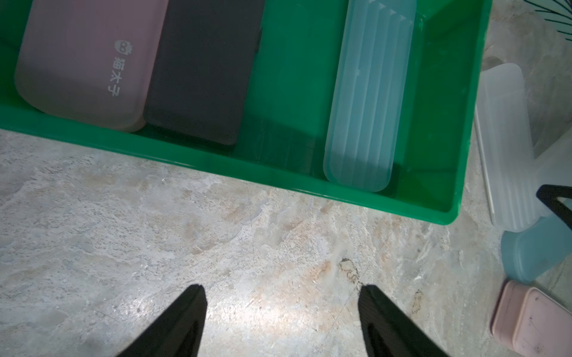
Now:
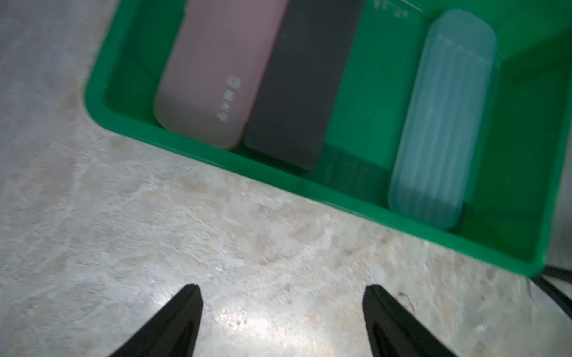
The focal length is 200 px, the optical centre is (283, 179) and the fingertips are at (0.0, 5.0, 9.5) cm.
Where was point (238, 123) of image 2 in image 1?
[137, 97]
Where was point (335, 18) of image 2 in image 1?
out of view
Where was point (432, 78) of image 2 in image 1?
[357, 39]
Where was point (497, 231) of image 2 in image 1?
[421, 187]
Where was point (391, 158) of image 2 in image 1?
[323, 125]
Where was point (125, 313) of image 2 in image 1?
[29, 334]
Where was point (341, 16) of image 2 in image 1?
out of view
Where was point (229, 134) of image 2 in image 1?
[128, 113]
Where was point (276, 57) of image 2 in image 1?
[173, 15]
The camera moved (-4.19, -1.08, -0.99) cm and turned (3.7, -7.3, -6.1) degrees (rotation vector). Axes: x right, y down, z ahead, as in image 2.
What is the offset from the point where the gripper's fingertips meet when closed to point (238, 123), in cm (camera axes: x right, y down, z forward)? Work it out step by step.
Same point in image 1: (137, 97)
Lens distortion: small
Corrected for the turn = (137, 97) rotated by (-3.7, 7.3, 6.1) degrees = (183, 105)
Shift in x = 183 − 238 = -55 px
Pixels from centre = 183 − 283 = -100 px
Depth = (focal length × move right − pixels from centre × move ahead) ÷ shift = (200 × (-4.19) − (-100) × (-0.99)) ÷ (-55) = (-838 − 99) ÷ (-55) = -937 ÷ (-55) = 17.0 cm
Right of the camera ≈ -3.8 cm
Down from the camera ≈ -4.5 cm
Offset = (right, down, depth) − fingertips = (-3.8, -4.5, 17.0) − (0.0, 5.0, 9.5) = (-3.8, -9.5, 7.5) cm
Would closing now pinch that exact spot? no
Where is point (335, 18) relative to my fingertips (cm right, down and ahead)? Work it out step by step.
Same point in image 1: out of view, so can't triangulate
Depth by eye ≈ 18.0 cm
Right of the camera ≈ 4.7 cm
Down from the camera ≈ -13.6 cm
Offset = (right, down, depth) − fingertips = (4.7, -13.6, 18.0) − (0.0, 5.0, 9.5) = (4.7, -18.6, 8.5) cm
Would closing now pinch that exact spot? no
